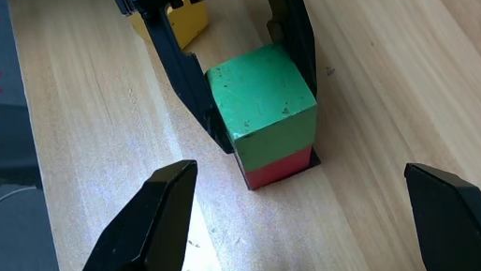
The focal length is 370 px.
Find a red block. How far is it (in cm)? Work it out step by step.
Location: (281, 170)
Opposite edges: (247, 183), (310, 156)
Size in pixels = √((310 − 247)² + (183 − 156)²) = 69 px
True size ≈ 4.2 cm
Depth = focal length × true size / size in pixels = 370 × 4.2 / 69 = 22.5 cm
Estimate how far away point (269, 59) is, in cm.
18.4
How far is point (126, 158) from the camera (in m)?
0.251
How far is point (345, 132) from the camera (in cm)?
25.1
